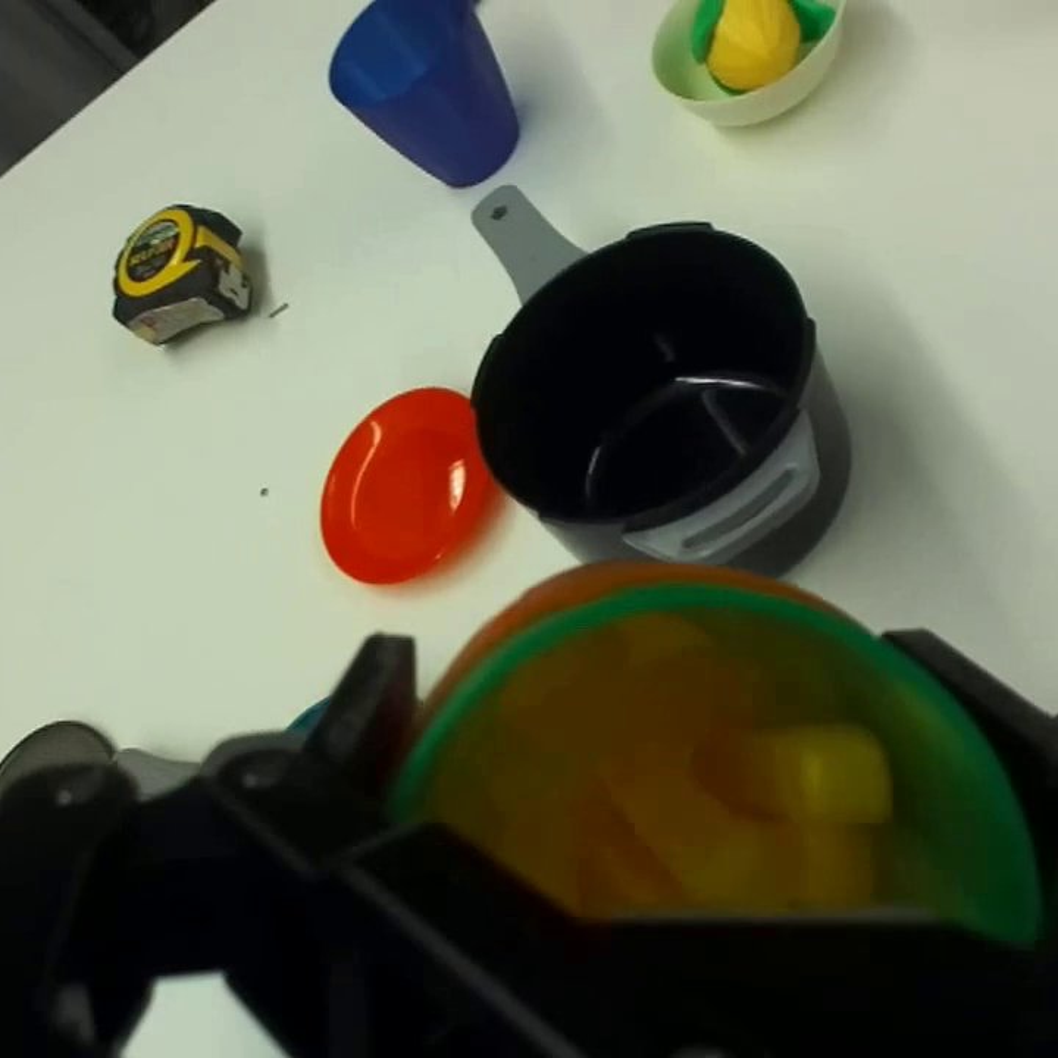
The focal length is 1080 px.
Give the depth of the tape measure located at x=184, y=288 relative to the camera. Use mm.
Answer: about 610mm
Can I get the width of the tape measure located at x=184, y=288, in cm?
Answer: about 7.5cm
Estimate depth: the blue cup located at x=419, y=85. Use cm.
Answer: about 50.1cm
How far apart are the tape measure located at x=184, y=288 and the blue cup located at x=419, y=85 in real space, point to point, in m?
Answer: about 0.186m
